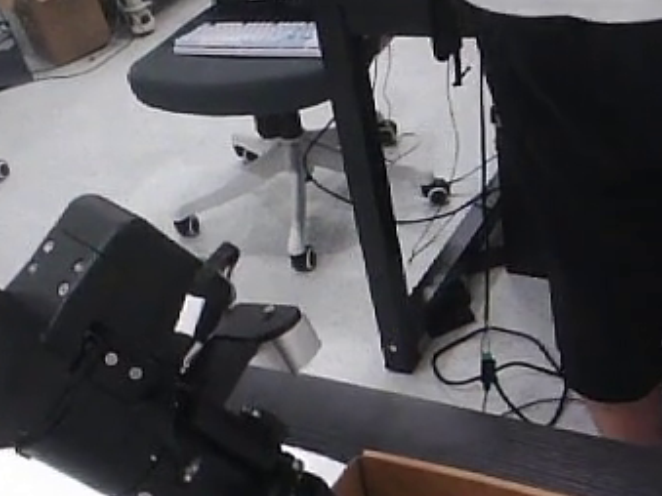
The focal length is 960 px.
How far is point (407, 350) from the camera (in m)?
1.72
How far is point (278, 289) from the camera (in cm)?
200.8
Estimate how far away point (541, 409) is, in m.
1.62
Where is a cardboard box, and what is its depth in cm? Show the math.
Pixel: (51, 6)
Edges: (13, 25), (97, 1)
Span in pixels = sqrt((97 - 13)^2 + (25 - 1)^2) = 87 px
True span ≈ 29.1 cm
Depth = focal length * true span / span in pixels = 960 * 29.1 / 87 = 321.1 cm
